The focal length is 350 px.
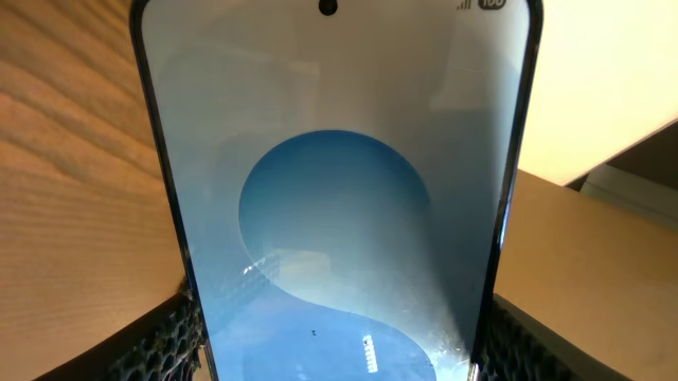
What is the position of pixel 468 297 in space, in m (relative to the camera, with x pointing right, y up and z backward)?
(0.031, -0.026, -0.084)

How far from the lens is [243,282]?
3.41 inches

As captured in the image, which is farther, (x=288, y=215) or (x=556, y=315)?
(x=556, y=315)

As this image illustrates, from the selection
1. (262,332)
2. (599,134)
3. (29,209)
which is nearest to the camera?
(262,332)

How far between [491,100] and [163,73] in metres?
0.066

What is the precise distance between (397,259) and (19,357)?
0.821 ft

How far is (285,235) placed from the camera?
0.269 feet

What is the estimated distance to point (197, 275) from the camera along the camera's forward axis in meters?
0.087

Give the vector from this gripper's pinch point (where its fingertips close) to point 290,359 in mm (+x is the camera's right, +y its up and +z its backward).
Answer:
(-13, -13, -1)

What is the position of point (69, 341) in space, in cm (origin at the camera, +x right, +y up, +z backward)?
(-18.3, -10.1, -22.8)

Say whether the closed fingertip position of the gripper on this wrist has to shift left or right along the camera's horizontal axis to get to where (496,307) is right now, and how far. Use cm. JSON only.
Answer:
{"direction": "right", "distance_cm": 3.9}

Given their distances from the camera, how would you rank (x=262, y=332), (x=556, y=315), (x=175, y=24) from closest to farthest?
(x=175, y=24) → (x=262, y=332) → (x=556, y=315)

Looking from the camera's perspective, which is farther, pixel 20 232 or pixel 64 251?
pixel 64 251

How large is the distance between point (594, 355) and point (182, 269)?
78.9 centimetres

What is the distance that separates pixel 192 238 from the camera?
83 millimetres

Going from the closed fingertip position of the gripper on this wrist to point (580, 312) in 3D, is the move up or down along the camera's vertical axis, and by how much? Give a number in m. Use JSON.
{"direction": "down", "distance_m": 0.218}

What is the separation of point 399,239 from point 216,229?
0.142 ft

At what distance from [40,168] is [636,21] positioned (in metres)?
0.492

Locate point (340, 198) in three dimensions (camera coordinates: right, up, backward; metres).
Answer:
(0.000, -0.002, -0.078)

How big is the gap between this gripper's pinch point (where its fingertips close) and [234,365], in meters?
0.034

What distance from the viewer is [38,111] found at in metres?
0.155

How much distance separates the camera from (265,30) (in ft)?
0.216

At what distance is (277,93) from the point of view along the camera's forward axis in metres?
0.070

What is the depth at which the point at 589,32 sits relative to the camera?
372 mm

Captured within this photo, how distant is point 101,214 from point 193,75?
183mm

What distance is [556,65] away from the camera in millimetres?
443

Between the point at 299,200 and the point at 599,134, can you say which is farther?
the point at 599,134
